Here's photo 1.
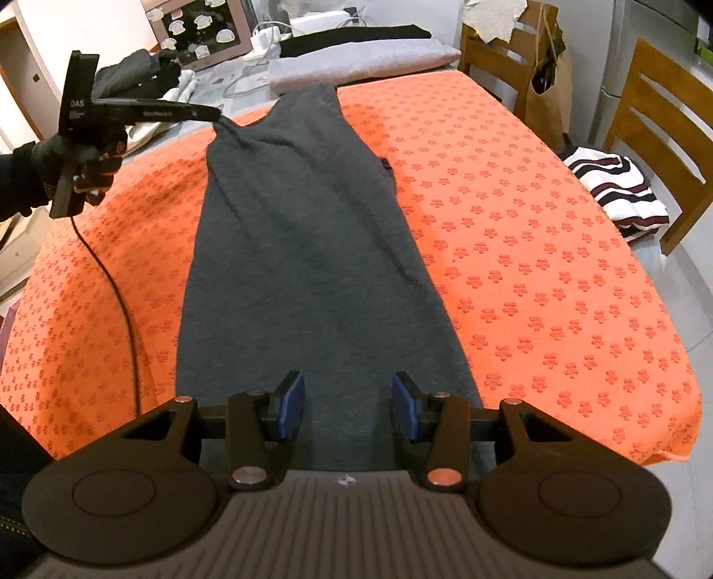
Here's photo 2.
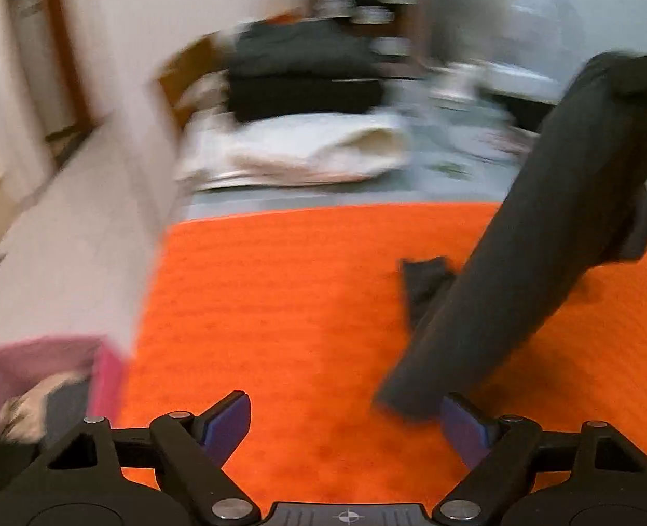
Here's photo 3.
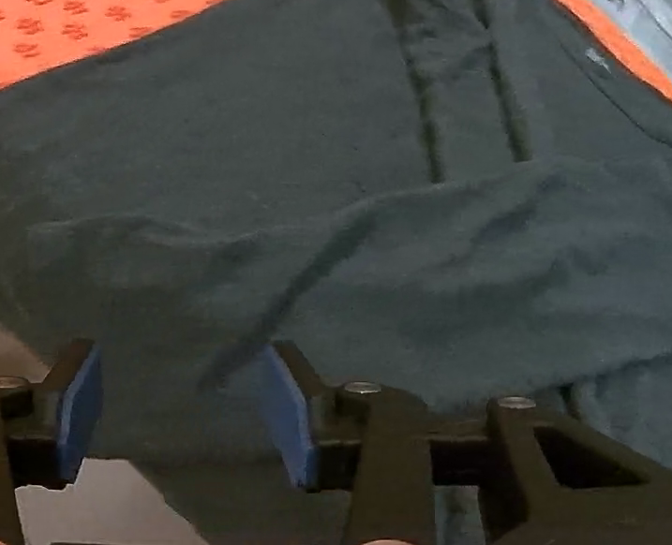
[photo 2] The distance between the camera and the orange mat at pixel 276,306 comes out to 34 centimetres.
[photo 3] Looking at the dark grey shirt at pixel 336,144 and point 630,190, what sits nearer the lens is the dark grey shirt at pixel 336,144.
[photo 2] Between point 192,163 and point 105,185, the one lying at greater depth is point 105,185.
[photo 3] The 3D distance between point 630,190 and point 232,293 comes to 31 centimetres.
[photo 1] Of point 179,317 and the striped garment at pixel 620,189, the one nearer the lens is point 179,317.
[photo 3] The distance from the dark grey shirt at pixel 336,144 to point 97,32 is 12 centimetres.
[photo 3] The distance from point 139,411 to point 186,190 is 9 centimetres.
